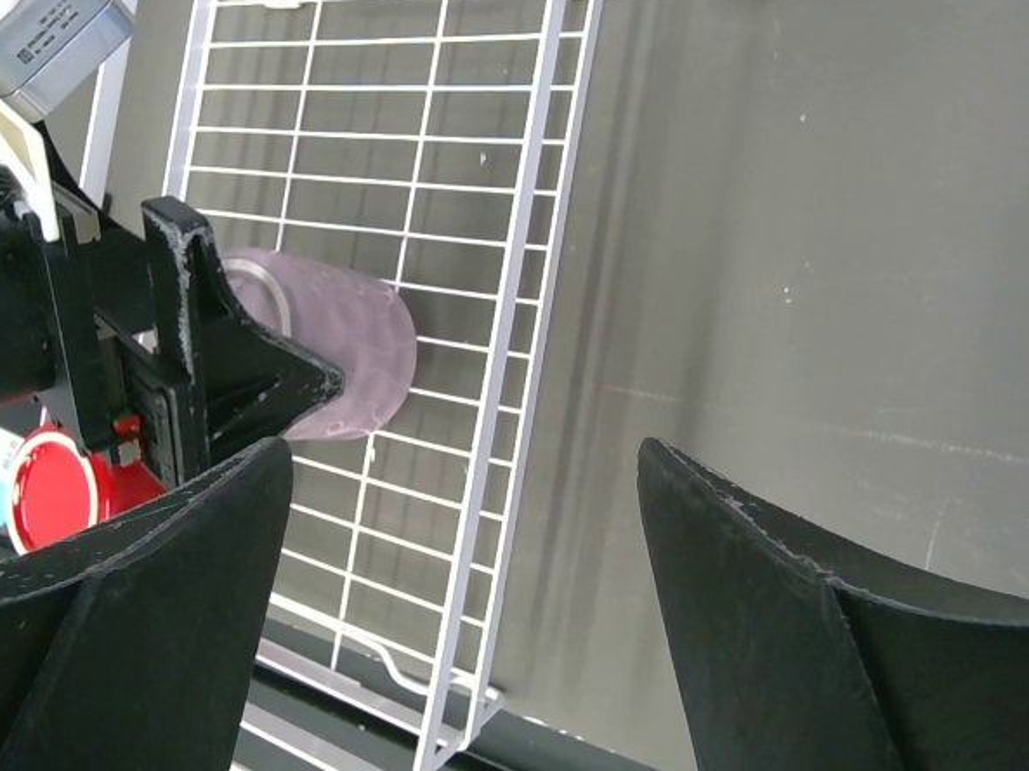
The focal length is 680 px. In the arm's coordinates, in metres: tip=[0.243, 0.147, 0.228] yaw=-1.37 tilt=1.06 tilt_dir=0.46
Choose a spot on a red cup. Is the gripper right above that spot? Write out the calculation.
Red cup: at (66, 492)
Spot straight below the gripper: (645, 452)
Gap right in the picture ≈ -0.258 m
Gap up in the picture ≈ -0.020 m
Picture right, in the arm's axes = (cos(yaw), sin(yaw)) = (cos(-1.37), sin(-1.37)) = (0.199, -0.980)
Picture up, in the arm's axes = (-sin(yaw), cos(yaw)) = (0.980, 0.199)
Move = gap right × picture right + gap up × picture up = -0.258 × (0.199, -0.980) + (-0.020) × (0.980, 0.199) = (-0.071, 0.249) m
Goal = tip + move = (0.243, 0.147) + (-0.071, 0.249) = (0.172, 0.396) m
Distance to move = √((-0.071)² + 0.249²) = 0.259 m
Lined up (within 0.02 m)? 0.259 ≥ 0.02, so no
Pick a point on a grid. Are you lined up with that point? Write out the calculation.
Grid: at (379, 115)
Spot straight below the gripper: (645, 452)
Gap right in the picture ≈ -0.156 m
Gap up in the picture ≈ 0.208 m
Picture right, in the arm's axes = (cos(yaw), sin(yaw)) = (cos(-1.37), sin(-1.37)) = (0.199, -0.980)
Picture up, in the arm's axes = (-sin(yaw), cos(yaw)) = (0.980, 0.199)
Move = gap right × picture right + gap up × picture up = -0.156 × (0.199, -0.980) + 0.208 × (0.980, 0.199) = (0.173, 0.194) m
Goal = tip + move = (0.243, 0.147) + (0.173, 0.194) = (0.416, 0.341) m
Distance to move = √(0.173² + 0.194²) = 0.260 m
Lined up (within 0.02 m)? 0.260 ≥ 0.02, so no
